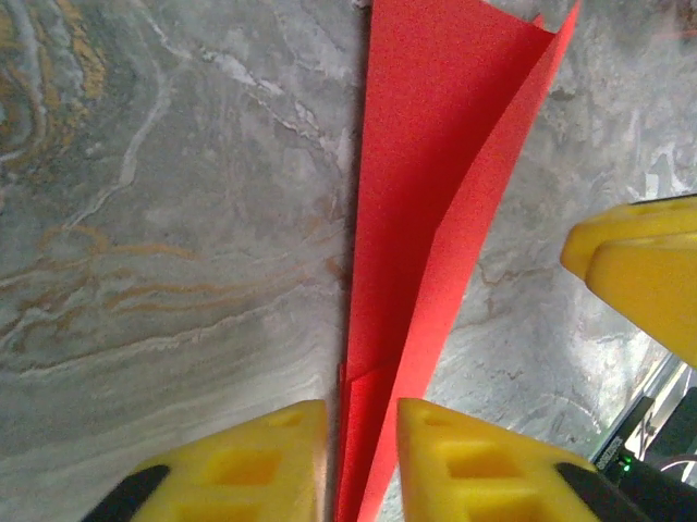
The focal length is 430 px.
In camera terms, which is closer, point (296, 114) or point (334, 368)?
point (296, 114)

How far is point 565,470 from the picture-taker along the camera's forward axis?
0.061 m

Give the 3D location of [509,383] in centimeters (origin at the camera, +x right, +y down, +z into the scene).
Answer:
(7.3, 5.7, 19.9)

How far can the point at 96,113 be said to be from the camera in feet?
0.225

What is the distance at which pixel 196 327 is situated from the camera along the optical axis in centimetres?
8.9

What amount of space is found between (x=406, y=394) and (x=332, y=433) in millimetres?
28

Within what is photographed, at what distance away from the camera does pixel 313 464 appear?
6.4 centimetres

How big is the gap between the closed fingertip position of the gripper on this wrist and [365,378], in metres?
0.031

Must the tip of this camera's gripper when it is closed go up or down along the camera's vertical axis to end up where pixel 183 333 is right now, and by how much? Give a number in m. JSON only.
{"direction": "up", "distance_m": 0.020}

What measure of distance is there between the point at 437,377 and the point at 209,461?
10.6 cm

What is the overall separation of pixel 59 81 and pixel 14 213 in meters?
0.021

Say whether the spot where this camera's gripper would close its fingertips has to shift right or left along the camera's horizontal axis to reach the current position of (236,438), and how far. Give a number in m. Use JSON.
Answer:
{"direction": "left", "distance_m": 0.021}

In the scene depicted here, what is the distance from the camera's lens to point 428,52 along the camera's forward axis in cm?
11.1

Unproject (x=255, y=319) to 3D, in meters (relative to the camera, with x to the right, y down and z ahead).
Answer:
(-0.023, 0.013, 0.098)

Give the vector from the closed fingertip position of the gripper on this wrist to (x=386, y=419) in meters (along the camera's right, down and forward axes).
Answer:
(0.009, 0.014, 0.041)

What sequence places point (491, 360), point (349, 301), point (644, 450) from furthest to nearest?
point (644, 450) > point (491, 360) > point (349, 301)

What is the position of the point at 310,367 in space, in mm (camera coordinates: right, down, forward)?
(-11, 28, 113)

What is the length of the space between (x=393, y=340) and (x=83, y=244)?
8.5cm

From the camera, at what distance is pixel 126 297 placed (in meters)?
0.079

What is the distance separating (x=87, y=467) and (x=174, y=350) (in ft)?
0.086

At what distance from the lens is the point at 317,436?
0.073m

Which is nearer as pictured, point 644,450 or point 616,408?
point 616,408

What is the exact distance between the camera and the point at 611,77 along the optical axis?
0.638 ft

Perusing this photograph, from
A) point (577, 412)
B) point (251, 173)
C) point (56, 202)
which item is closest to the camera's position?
point (56, 202)

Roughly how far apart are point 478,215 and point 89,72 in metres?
0.113

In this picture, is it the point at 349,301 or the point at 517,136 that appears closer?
the point at 349,301

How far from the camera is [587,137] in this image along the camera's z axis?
192 mm
